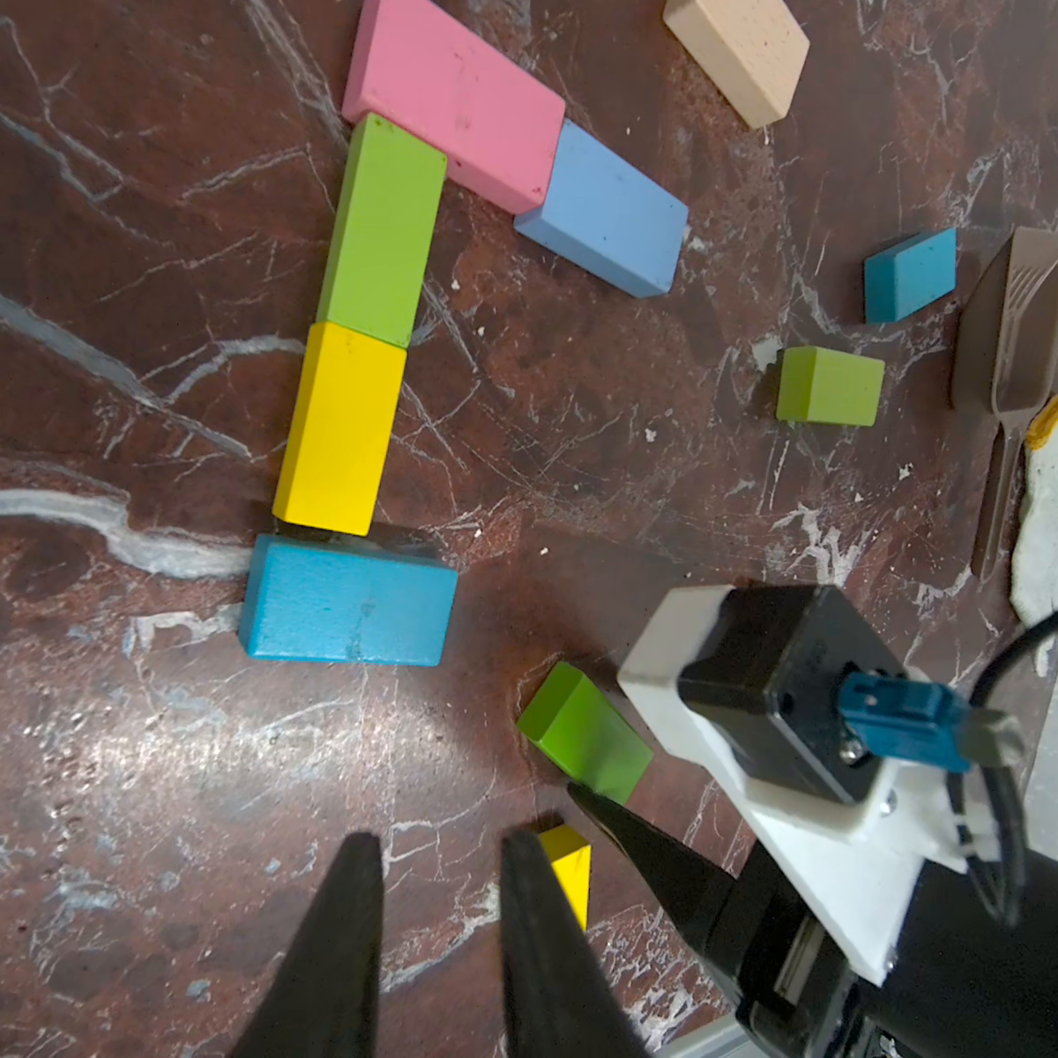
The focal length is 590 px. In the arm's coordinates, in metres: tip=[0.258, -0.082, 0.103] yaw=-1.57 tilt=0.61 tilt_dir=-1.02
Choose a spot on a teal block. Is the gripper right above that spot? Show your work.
Teal block: pixel (350, 601)
Going straight down, the gripper lands at: (279, 663)
Gap right in the picture ≈ 0.017 m
Gap up in the picture ≈ 0.018 m
Picture right, in the arm's axes = (cos(yaw), sin(yaw)) = (cos(-1.57), sin(-1.57)) = (0.001, -1.000)
Picture up, in the arm's axes = (-sin(yaw), cos(yaw)) = (1.000, 0.001)
Move = gap right × picture right + gap up × picture up = 0.017 × (0.001, -1.000) + 0.018 × (1.000, 0.001) = (0.018, -0.017) m
Target = tip + move = (0.258, -0.082) + (0.018, -0.017) = (0.276, -0.099) m
Length of the move = √(0.018² + (-0.017)²) = 0.025 m
Lined up (within 0.02 m)? 0.025 ≥ 0.02, so no
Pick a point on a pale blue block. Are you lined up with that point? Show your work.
Pale blue block: pixel (603, 212)
Going straight down, the gripper lands at: (279, 663)
Gap right in the picture ≈ 0.104 m
Gap up in the picture ≈ 0.126 m
Picture right, in the arm's axes = (cos(yaw), sin(yaw)) = (cos(-1.57), sin(-1.57)) = (0.001, -1.000)
Picture up, in the arm's axes = (-sin(yaw), cos(yaw)) = (1.000, 0.001)
Move = gap right × picture right + gap up × picture up = 0.104 × (0.001, -1.000) + 0.126 × (1.000, 0.001) = (0.126, -0.104) m
Target = tip + move = (0.258, -0.082) + (0.126, -0.104) = (0.384, -0.186) m
Length of the move = √(0.126² + (-0.104)²) = 0.163 m
Lined up (within 0.02 m)? 0.163 ≥ 0.02, so no
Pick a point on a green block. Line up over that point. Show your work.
Green block: pixel (383, 228)
Going straight down, the gripper lands at: (279, 663)
Gap right in the picture ≈ 0.028 m
Gap up in the picture ≈ 0.112 m
Picture right, in the arm's axes = (cos(yaw), sin(yaw)) = (cos(-1.57), sin(-1.57)) = (0.001, -1.000)
Picture up, in the arm's axes = (-sin(yaw), cos(yaw)) = (1.000, 0.001)
Move = gap right × picture right + gap up × picture up = 0.028 × (0.001, -1.000) + 0.112 × (1.000, 0.001) = (0.112, -0.028) m
Target = tip + move = (0.258, -0.082) + (0.112, -0.028) = (0.370, -0.110) m
Length of the move = √(0.112² + (-0.028)²) = 0.115 m
Lined up already (within 0.02 m)? 0.115 ≥ 0.02, so no
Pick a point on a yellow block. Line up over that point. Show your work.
Yellow block: pixel (340, 427)
Going straight down, the gripper lands at: (279, 663)
Gap right in the picture ≈ 0.015 m
Gap up in the picture ≈ 0.064 m
Picture right, in the arm's axes = (cos(yaw), sin(yaw)) = (cos(-1.57), sin(-1.57)) = (0.001, -1.000)
Picture up, in the arm's axes = (-sin(yaw), cos(yaw)) = (1.000, 0.001)
Move = gap right × picture right + gap up × picture up = 0.015 × (0.001, -1.000) + 0.064 × (1.000, 0.001) = (0.064, -0.015) m
Target = tip + move = (0.258, -0.082) + (0.064, -0.015) = (0.322, -0.097) m
Length of the move = √(0.064² + (-0.015)²) = 0.066 m
Lined up already (within 0.02 m)? 0.066 ≥ 0.02, so no
